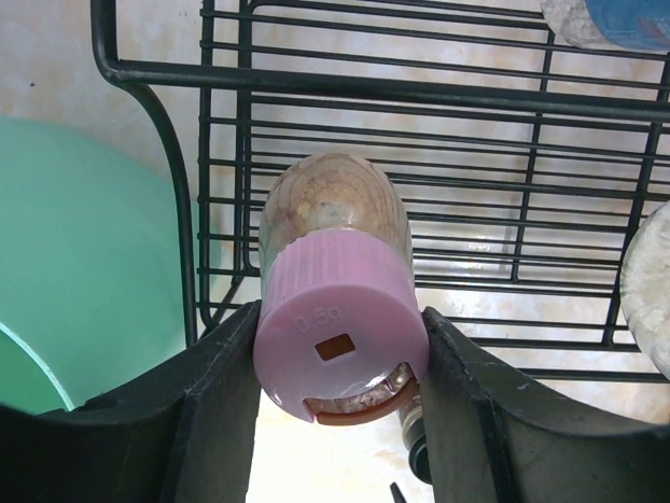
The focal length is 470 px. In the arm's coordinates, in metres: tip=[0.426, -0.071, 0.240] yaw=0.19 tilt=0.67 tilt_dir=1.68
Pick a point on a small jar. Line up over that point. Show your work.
Small jar: pixel (343, 345)
Spot straight below the gripper: (339, 318)
Offset right in the image ≈ -0.001 m
Offset up in the image ≈ 0.003 m
Image right, in the arm's axes = (cos(yaw), sin(yaw)) = (cos(0.19), sin(0.19)) = (0.982, 0.189)
Image up, in the arm's axes = (-sin(yaw), cos(yaw)) = (-0.189, 0.982)
Move = offset right × image right + offset up × image up = -0.001 × (0.982, 0.189) + 0.003 × (-0.189, 0.982) = (-0.002, 0.003) m
Goal = tip + move = (0.426, -0.071) + (-0.002, 0.003) = (0.424, -0.068) m
Length of the move = √((-0.002)² + 0.003²) = 0.004 m
Lined up before the move (within 0.02 m)? 0.004 < 0.02, so yes
